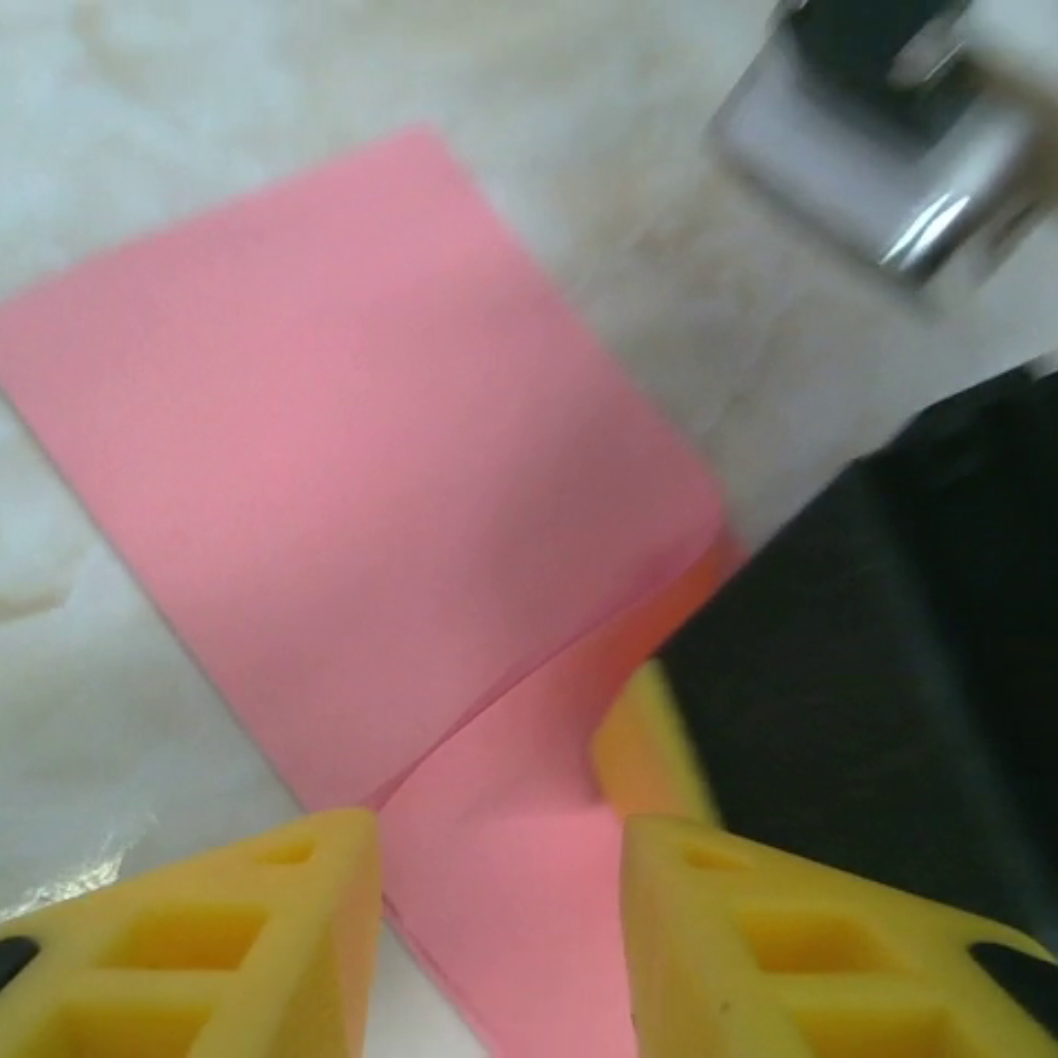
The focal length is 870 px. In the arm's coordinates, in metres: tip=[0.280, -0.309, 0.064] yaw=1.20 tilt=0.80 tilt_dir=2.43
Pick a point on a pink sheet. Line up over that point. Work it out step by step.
Pink sheet: pixel (344, 430)
Spot straight below the gripper: (398, 833)
Error right in the picture ≈ -0.013 m
Error up in the picture ≈ 0.068 m
Picture right, in the arm's axes = (cos(yaw), sin(yaw)) = (cos(1.20), sin(1.20)) = (0.362, 0.932)
Picture up, in the arm's axes = (-sin(yaw), cos(yaw)) = (-0.932, 0.362)
Move = error right * picture right + error up * picture up = -0.013 * (0.362, 0.932) + 0.068 * (-0.932, 0.362) = (-0.068, 0.013) m
New position = tip + move = (0.280, -0.309) + (-0.068, 0.013) = (0.212, -0.296) m
Distance to move = sqrt((-0.068)^2 + 0.013^2) = 0.069 m
Already lined up (within 0.02 m)? 0.069 >= 0.02, so no
